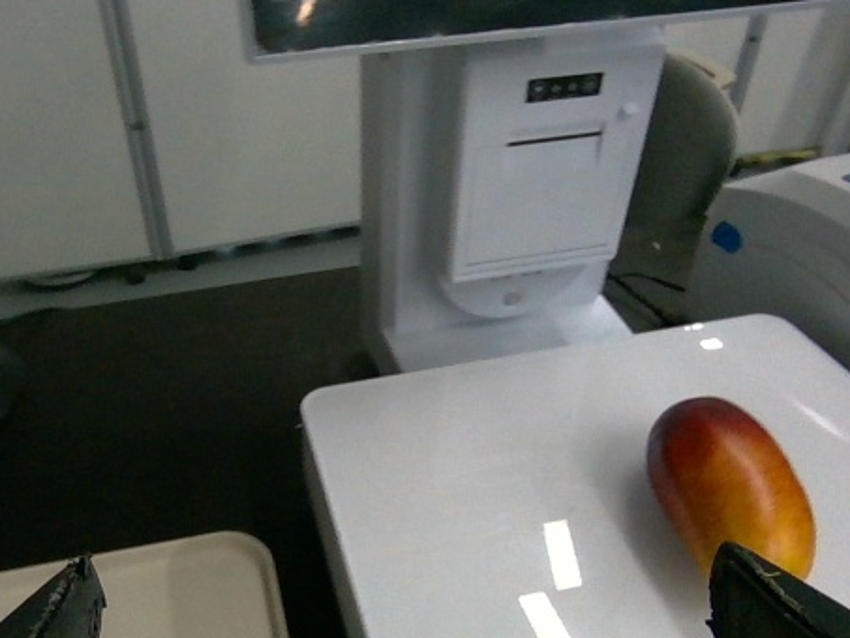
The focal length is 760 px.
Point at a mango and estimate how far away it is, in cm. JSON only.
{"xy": [730, 481], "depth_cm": 35.2}
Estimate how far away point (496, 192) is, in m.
0.47
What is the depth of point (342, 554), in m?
0.39
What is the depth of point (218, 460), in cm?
56.7
